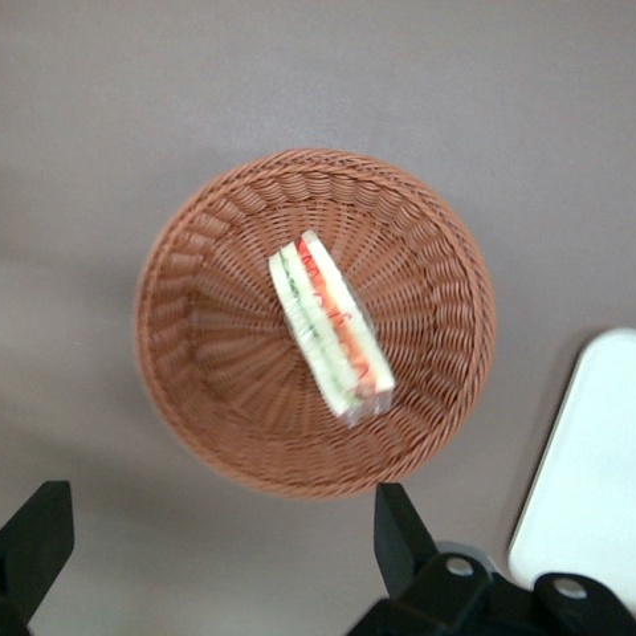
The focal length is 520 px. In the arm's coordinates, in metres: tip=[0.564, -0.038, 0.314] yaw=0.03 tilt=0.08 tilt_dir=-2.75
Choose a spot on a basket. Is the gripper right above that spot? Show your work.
Basket: pixel (196, 399)
Going straight down, the gripper lands at: (274, 318)
Gap right in the image ≈ -0.072 m
Gap up in the image ≈ -0.074 m
Image right, in the arm's axes = (cos(yaw), sin(yaw)) = (cos(0.03), sin(0.03)) = (1.000, 0.030)
Image up, in the arm's axes = (-sin(yaw), cos(yaw)) = (-0.030, 1.000)
Move = gap right · image right + gap up · image up = -0.072 · (1.000, 0.030) + (-0.074) · (-0.030, 1.000) = (-0.070, -0.076) m
New position = tip + move = (0.564, -0.038) + (-0.070, -0.076) = (0.494, -0.114) m
Distance to move = √((-0.070)² + (-0.076)²) = 0.103 m
Lined up (within 0.02 m)? 0.103 ≥ 0.02, so no
